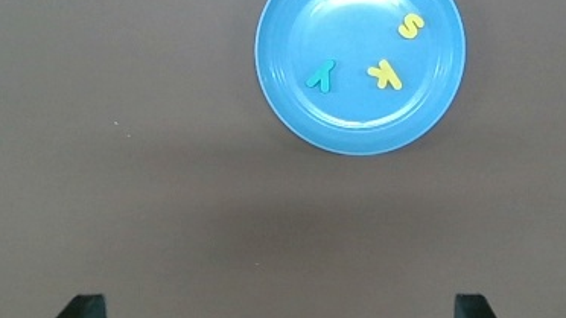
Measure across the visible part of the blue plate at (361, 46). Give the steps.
Real size ~ 19.6 cm
Edges: (256, 50), (464, 50)
Size in the image = 464 - 256 = 208 px
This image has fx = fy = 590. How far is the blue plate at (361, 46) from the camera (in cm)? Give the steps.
Depth = focal length * real size / size in the image = 590 * 19.6 / 208 = 55.6 cm
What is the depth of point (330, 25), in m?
0.568
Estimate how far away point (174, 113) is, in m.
0.585
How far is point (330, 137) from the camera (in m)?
0.571
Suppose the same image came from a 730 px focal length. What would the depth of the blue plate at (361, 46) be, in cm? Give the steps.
Depth = focal length * real size / size in the image = 730 * 19.6 / 208 = 68.8 cm
